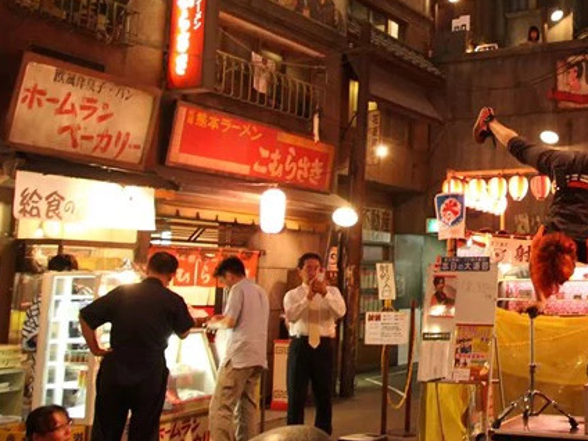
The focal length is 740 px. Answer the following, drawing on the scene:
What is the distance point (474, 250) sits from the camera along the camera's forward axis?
15.6 metres

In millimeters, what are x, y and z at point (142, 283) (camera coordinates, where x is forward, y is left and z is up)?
(7157, 1471, -610)

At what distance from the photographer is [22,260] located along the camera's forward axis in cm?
972

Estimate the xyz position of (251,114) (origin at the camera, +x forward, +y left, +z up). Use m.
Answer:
(13.92, 0.80, 1.99)

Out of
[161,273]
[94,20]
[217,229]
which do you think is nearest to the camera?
[161,273]

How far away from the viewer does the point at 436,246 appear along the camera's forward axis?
21.7m

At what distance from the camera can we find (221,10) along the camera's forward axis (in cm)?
1311

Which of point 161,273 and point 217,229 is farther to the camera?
point 217,229

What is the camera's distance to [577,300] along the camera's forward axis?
46.6 ft

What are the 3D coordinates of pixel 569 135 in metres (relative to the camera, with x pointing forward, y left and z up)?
(20.76, -7.58, 2.35)

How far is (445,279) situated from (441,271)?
0.76m

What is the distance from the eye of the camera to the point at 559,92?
2056 cm

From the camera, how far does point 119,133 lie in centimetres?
1049

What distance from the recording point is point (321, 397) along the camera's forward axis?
9.06 metres

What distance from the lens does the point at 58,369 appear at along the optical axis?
28.6 feet

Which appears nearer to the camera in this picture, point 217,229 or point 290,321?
point 290,321

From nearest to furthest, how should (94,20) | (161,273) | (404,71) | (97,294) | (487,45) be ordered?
(161,273) → (97,294) → (94,20) → (404,71) → (487,45)

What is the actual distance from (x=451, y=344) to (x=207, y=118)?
5.39 m

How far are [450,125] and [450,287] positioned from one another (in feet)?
39.8

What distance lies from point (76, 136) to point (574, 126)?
1519 cm

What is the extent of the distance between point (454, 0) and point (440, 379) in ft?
66.8

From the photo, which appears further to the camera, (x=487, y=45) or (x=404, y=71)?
(x=487, y=45)

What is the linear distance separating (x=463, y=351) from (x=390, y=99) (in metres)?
11.2
